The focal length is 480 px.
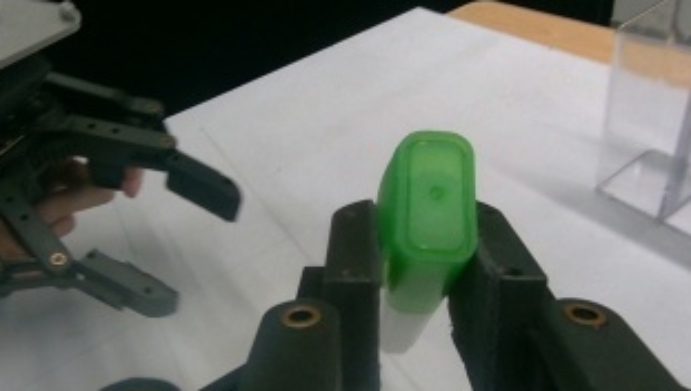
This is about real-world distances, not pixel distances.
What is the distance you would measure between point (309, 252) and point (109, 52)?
72.8cm

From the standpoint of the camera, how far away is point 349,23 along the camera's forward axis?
1104 mm

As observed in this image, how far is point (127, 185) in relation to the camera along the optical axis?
264 millimetres

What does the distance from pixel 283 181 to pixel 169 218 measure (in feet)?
0.286

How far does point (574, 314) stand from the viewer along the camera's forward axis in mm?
70

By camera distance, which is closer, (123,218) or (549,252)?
(549,252)

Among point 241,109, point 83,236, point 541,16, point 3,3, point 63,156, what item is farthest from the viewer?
point 541,16

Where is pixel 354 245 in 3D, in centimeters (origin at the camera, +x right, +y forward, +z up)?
(0.2, 8.6, -0.9)

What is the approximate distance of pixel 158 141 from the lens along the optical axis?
23.6 cm

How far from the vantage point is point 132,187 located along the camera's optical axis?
0.878ft

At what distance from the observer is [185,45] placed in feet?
3.022

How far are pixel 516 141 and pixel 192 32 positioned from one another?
0.751m

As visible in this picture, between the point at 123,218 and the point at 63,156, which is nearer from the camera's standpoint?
the point at 63,156

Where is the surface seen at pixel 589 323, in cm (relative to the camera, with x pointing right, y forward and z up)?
(3.5, 6.7, -1.8)

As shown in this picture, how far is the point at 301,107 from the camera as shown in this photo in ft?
1.484

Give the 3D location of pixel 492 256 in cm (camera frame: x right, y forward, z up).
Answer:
(2.5, 8.0, -1.0)

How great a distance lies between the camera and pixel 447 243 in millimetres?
83

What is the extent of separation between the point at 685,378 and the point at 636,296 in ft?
0.146

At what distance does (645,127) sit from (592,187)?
0.061m

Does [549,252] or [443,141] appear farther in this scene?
[549,252]

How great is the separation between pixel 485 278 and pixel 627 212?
0.780 ft

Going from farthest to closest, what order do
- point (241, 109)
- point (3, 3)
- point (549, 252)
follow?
point (241, 109) > point (549, 252) > point (3, 3)

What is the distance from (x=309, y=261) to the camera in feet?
0.979
